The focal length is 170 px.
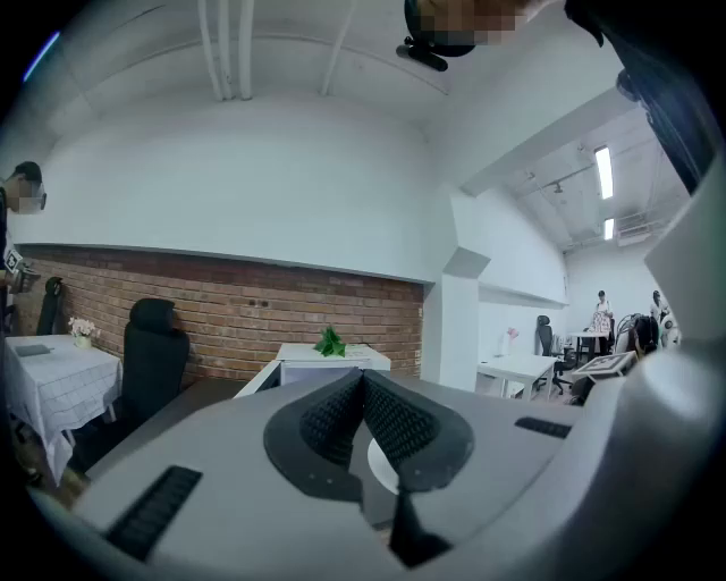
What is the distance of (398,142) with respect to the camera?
1240mm

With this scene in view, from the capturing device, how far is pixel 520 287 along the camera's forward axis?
1.749 m

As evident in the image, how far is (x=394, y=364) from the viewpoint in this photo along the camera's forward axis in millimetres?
1076

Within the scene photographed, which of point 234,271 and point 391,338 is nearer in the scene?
point 234,271

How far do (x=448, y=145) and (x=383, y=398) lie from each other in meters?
1.897

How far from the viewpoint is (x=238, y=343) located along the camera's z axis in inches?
30.24

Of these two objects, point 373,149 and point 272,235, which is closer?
point 272,235

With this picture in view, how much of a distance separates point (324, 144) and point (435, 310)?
4.525 ft

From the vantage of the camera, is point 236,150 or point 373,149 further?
point 373,149

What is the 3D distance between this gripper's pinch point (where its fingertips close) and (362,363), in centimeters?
56.0

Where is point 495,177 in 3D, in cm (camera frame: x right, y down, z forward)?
(97.6, -82.3, 94.0)

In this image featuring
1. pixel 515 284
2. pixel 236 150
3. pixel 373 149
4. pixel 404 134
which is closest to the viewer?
pixel 236 150

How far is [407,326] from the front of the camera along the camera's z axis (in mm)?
1154

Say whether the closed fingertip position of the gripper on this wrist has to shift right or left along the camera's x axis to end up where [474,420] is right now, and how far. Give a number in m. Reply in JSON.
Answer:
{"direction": "right", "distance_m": 0.036}

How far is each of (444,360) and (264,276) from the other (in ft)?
3.925

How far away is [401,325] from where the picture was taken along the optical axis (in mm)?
1136

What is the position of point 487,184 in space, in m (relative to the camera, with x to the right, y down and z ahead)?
(0.956, -0.806, 1.021)

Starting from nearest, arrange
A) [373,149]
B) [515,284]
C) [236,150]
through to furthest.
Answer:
[236,150] < [373,149] < [515,284]

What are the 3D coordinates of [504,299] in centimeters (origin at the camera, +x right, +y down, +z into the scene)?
(172.9, 12.2, 174.2)

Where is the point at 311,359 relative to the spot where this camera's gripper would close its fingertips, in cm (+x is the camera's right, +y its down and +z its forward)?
(-19.0, 19.6, 46.0)

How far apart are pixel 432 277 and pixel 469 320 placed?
0.431 meters

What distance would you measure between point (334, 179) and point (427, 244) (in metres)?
0.755

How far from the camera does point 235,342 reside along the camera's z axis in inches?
30.00

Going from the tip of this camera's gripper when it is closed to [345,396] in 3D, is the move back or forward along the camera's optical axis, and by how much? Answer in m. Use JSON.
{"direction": "back", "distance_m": 0.023}

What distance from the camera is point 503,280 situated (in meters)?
1.583

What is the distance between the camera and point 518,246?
6.325ft

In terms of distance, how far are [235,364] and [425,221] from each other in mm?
1519
